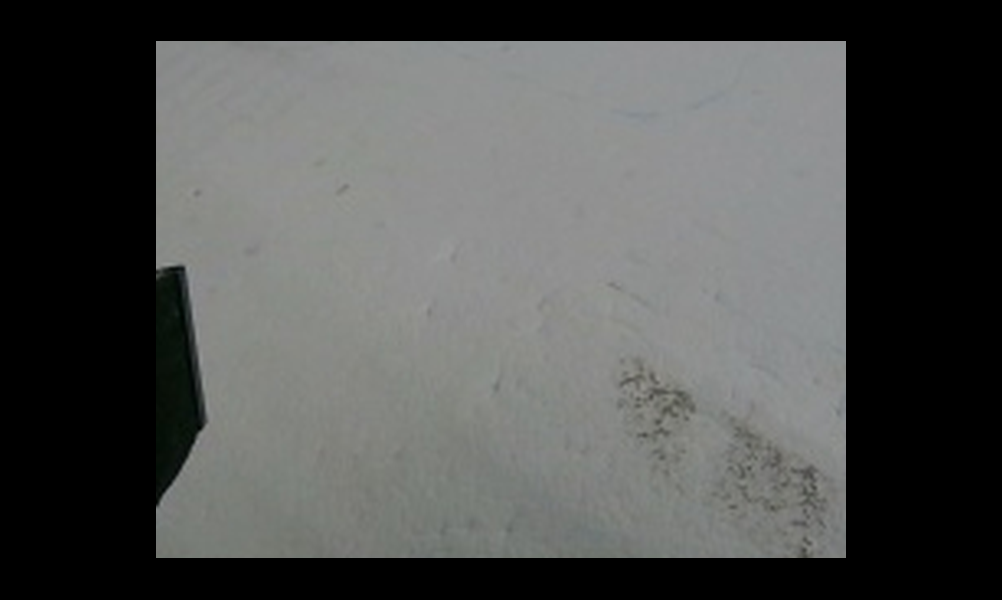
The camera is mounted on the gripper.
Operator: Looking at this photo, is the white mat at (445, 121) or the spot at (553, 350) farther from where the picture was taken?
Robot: white mat at (445, 121)
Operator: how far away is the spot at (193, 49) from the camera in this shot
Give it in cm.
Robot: 25.3
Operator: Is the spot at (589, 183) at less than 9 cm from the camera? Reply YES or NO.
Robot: NO
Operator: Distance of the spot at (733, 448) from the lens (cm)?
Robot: 16.1
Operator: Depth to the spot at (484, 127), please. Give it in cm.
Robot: 22.6
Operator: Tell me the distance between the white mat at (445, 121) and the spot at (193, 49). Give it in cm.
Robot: 10.6
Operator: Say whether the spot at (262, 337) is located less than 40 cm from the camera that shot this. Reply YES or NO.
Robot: YES
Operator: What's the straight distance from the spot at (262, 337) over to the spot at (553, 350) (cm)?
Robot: 7.3
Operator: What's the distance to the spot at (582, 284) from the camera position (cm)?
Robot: 18.8
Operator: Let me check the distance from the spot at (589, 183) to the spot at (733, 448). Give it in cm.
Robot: 8.7
